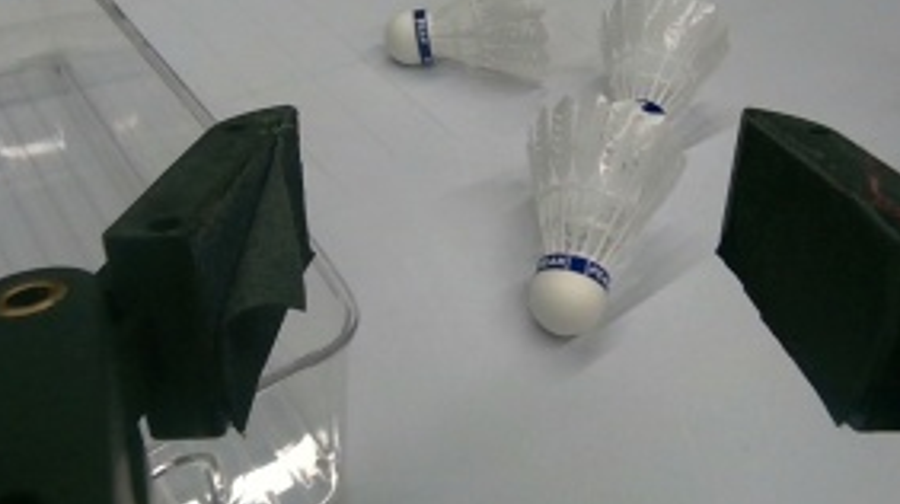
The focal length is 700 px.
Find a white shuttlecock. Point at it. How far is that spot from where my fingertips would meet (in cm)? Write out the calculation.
Where the fingertips would meet: pixel (513, 171), depth ≈ 10.8 cm
White shuttlecock: pixel (483, 33), depth ≈ 32.4 cm
Forward = object depth - fingertip depth = 32.4 - 10.8 = 21.6 cm
Right of the fingertips ≈ -0.5 cm
Down from the fingertips ≈ -7.4 cm
Distance = √(forward² + right² + down²) = √(21.6² + (-0.5)² + (-7.4)²) = 22.8 cm
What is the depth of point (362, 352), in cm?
22.4
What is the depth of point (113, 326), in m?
0.072
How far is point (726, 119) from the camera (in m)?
0.355
